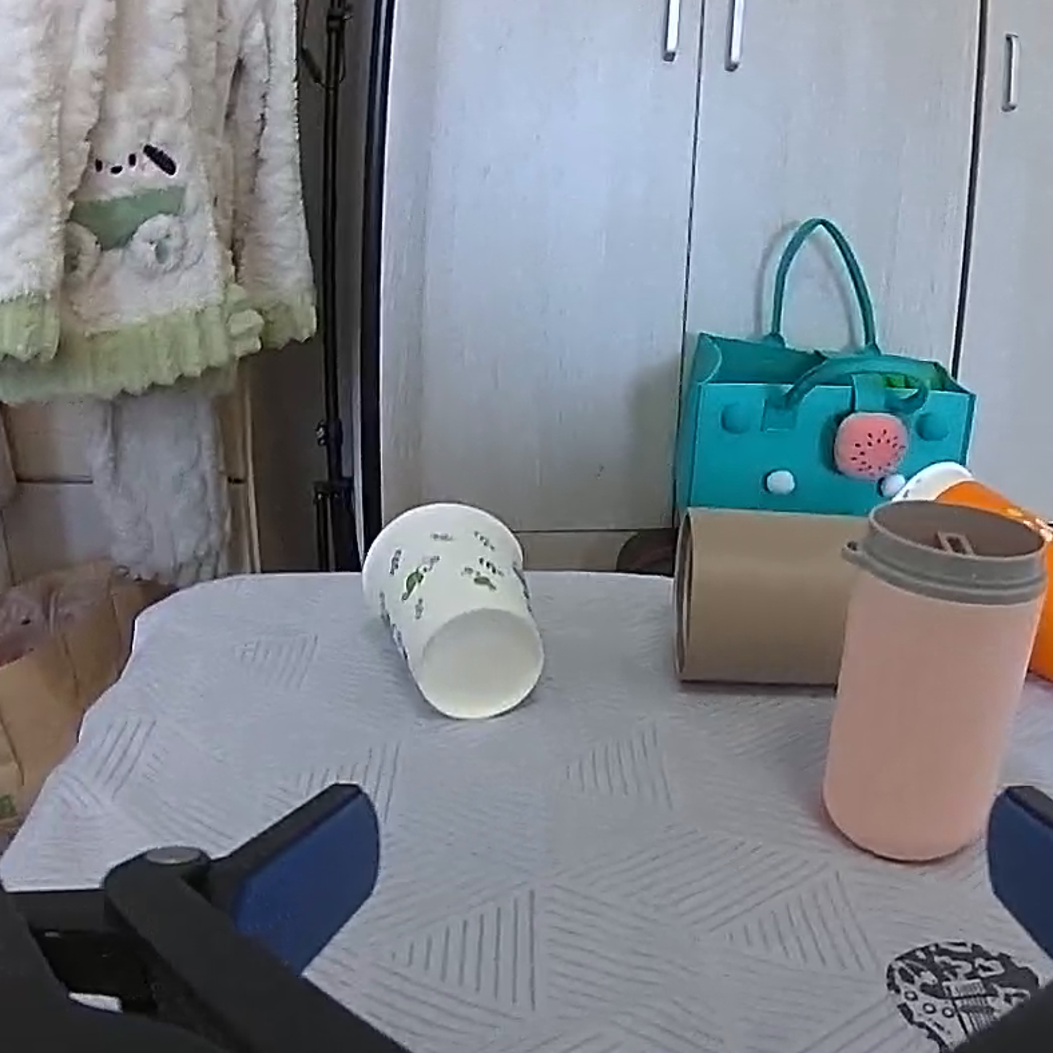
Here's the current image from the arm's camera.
| max dimension of the pink cup seen at column 953, row 585 | 0.119 m |
| the white patterned cup seen at column 448, row 567 - width | 0.060 m |
| the pink cup seen at column 953, row 585_width | 0.058 m |
| far object the teal bag vs the white patterned cup seen at column 448, row 567 | the teal bag |
